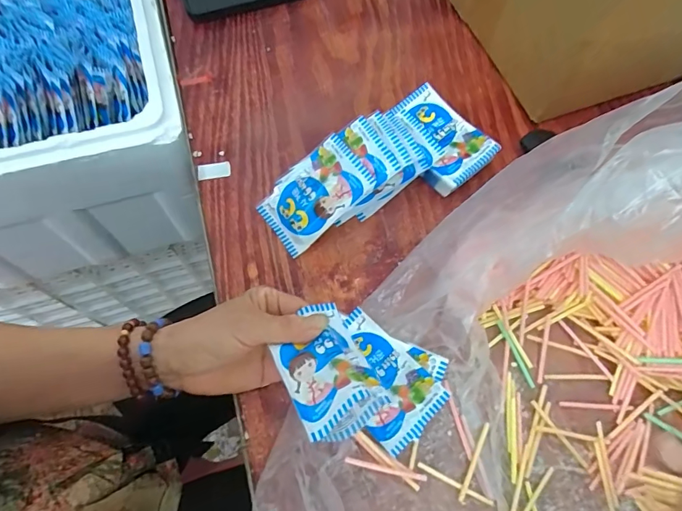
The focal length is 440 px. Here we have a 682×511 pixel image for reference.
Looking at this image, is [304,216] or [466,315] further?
[304,216]

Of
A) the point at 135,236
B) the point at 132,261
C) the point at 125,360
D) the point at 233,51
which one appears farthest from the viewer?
the point at 132,261

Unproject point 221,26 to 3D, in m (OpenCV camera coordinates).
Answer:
(-0.142, -0.272, 0.518)

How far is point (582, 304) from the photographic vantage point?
38.7cm

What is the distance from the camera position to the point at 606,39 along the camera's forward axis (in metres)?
0.383

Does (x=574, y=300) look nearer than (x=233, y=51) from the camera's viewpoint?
Yes

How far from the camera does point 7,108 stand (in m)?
0.507

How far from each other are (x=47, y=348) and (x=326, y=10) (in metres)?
0.463

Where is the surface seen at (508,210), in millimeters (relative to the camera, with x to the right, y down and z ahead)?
(137, -37, 356)

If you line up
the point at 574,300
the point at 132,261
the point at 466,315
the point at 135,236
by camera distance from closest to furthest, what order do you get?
the point at 466,315, the point at 574,300, the point at 135,236, the point at 132,261

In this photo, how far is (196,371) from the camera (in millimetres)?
318

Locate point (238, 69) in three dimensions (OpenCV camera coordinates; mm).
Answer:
(-116, -211, 494)

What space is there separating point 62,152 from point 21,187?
61 mm

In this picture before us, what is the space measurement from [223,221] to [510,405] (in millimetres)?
306

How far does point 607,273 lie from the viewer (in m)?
0.388

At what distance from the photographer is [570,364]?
0.378 meters

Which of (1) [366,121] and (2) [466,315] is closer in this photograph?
(2) [466,315]

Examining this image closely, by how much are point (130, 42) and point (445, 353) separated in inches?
18.97

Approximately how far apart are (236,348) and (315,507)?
0.422ft

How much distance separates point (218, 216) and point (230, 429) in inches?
25.78

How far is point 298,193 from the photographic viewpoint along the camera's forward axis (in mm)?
412

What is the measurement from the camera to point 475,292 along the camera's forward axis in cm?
34.2

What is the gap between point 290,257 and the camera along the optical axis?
407 mm
